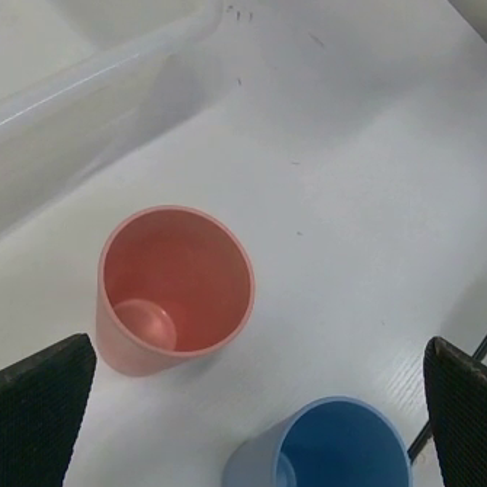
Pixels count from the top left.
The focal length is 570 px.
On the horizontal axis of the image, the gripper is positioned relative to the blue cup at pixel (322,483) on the left.
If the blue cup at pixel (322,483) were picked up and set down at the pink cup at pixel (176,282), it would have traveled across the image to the left.
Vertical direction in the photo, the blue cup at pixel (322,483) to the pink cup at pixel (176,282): up.
